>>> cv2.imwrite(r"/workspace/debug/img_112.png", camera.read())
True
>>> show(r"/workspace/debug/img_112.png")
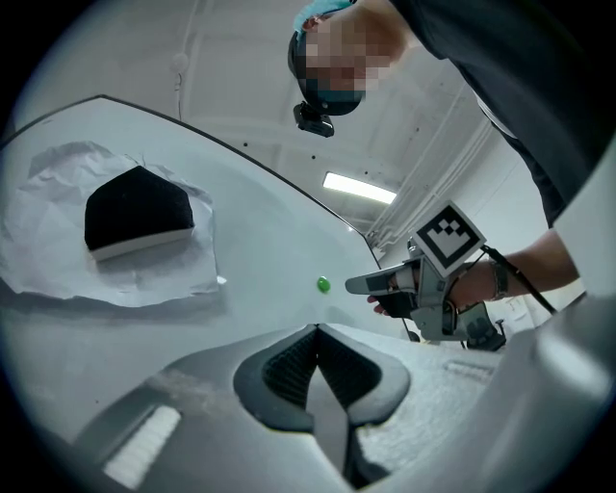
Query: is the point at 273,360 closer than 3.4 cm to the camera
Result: No
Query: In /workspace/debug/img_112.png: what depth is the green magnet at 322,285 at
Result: It's 26.7 cm away.
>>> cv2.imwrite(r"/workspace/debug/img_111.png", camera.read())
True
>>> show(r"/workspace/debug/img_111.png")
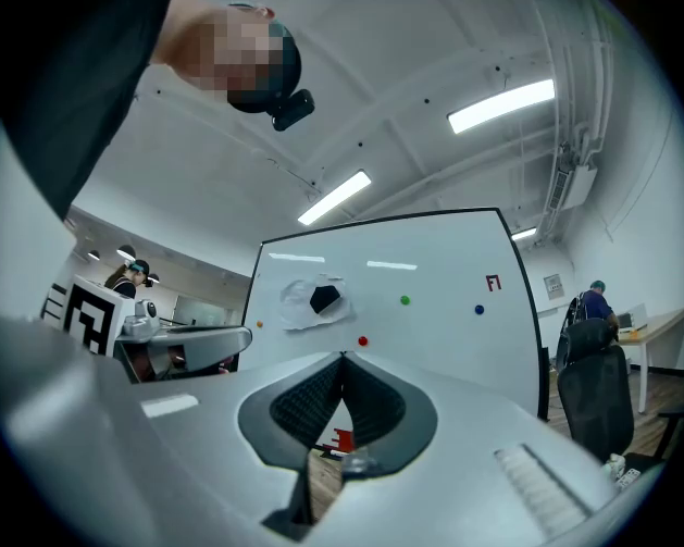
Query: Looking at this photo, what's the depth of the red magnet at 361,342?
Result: Its depth is about 51.4 cm.
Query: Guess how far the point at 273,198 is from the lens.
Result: I'd estimate 290.1 cm.
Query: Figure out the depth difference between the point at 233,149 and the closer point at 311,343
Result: That's about 138.1 cm.
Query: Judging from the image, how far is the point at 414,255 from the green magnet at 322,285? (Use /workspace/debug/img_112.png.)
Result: ~16.5 cm
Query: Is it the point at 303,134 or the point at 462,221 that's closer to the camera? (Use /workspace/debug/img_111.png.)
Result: The point at 462,221 is closest.
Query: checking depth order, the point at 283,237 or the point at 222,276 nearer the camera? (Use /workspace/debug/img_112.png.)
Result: The point at 222,276, by the look of it.
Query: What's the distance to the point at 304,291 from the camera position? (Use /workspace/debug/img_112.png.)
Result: Estimated at 23.2 cm.
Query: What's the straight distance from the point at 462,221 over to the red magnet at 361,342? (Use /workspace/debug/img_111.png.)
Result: It's about 60.5 cm.
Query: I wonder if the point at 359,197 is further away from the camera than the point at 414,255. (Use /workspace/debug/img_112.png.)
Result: Yes
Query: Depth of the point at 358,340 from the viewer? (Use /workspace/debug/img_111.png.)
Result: About 52.0 cm.
